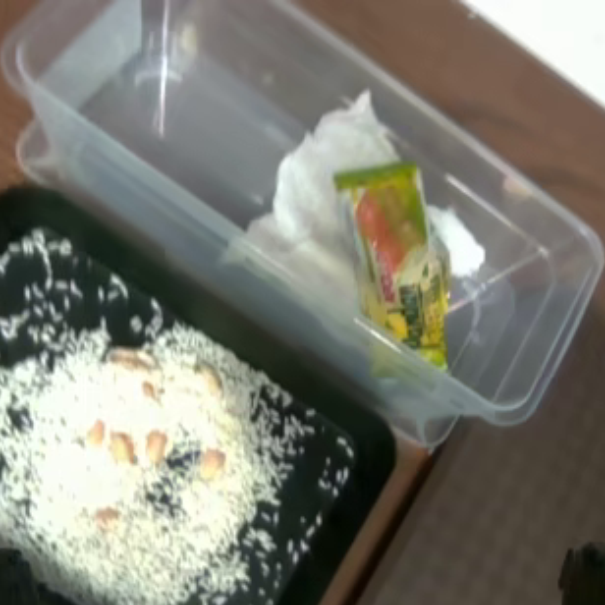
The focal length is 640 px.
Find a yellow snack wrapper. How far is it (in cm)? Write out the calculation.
Position in the image: (401, 268)
Edge pixels: (357, 278), (442, 260)
Span in pixels = √((442 − 357)² + (278 − 260)²) = 87 px
Real span ≈ 5.3 cm
Depth = focal length × real span ÷ span in pixels = 640 × 5.3 ÷ 87 = 39.0 cm
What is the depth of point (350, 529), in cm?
38.0
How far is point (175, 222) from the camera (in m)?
0.330
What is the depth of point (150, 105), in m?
0.427
